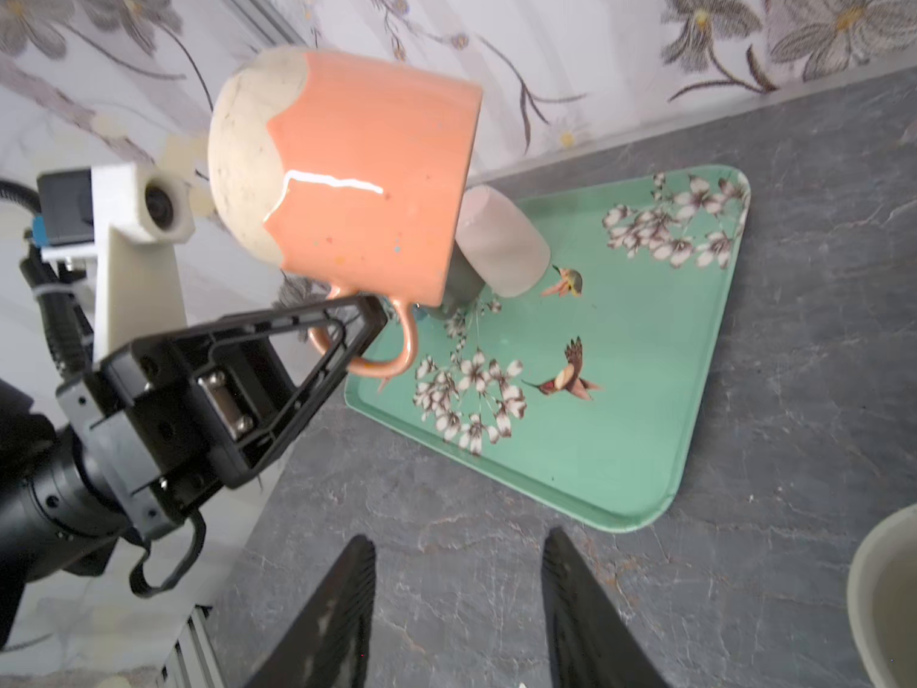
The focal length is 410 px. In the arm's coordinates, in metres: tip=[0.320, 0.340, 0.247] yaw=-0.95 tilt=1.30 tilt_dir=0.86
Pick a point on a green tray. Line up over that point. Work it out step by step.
Green tray: at (615, 445)
Spot straight below the gripper: (725, 654)
Error right in the picture ≈ -0.025 m
Error up in the picture ≈ 0.122 m
Picture right, in the arm's axes = (cos(yaw), sin(yaw)) = (cos(-0.95), sin(-0.95)) = (0.582, -0.813)
Picture up, in the arm's axes = (-sin(yaw), cos(yaw)) = (0.813, 0.582)
Move = error right × picture right + error up × picture up = -0.025 × (0.582, -0.813) + 0.122 × (0.813, 0.582) = (0.085, 0.091) m
Target = tip + move = (0.320, 0.340) + (0.085, 0.091) = (0.405, 0.431) m
Length of the move = √(0.085² + 0.091²) = 0.125 m
Lined up to begin with (within 0.02 m)? 0.125 ≥ 0.02, so no
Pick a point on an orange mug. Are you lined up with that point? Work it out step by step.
Orange mug: at (358, 182)
Spot straight below the gripper: (725, 654)
Error right in the picture ≈ -0.005 m
Error up in the picture ≈ 0.105 m
Picture right, in the arm's axes = (cos(yaw), sin(yaw)) = (cos(-0.95), sin(-0.95)) = (0.582, -0.813)
Picture up, in the arm's axes = (-sin(yaw), cos(yaw)) = (0.813, 0.582)
Move = error right × picture right + error up × picture up = -0.005 × (0.582, -0.813) + 0.105 × (0.813, 0.582) = (0.082, 0.065) m
Target = tip + move = (0.320, 0.340) + (0.082, 0.065) = (0.402, 0.405) m
Length of the move = √(0.082² + 0.065²) = 0.105 m
Lined up (within 0.02 m)? 0.105 ≥ 0.02, so no
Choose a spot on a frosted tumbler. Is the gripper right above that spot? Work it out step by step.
Frosted tumbler: at (503, 252)
Spot straight below the gripper: (725, 654)
Error right in the picture ≈ -0.063 m
Error up in the picture ≈ 0.313 m
Picture right, in the arm's axes = (cos(yaw), sin(yaw)) = (cos(-0.95), sin(-0.95)) = (0.582, -0.813)
Picture up, in the arm's axes = (-sin(yaw), cos(yaw)) = (0.813, 0.582)
Move = error right × picture right + error up × picture up = -0.063 × (0.582, -0.813) + 0.313 × (0.813, 0.582) = (0.218, 0.233) m
Target = tip + move = (0.320, 0.340) + (0.218, 0.233) = (0.538, 0.573) m
Length of the move = √(0.218² + 0.233²) = 0.319 m
Lined up (within 0.02 m)? 0.319 ≥ 0.02, so no
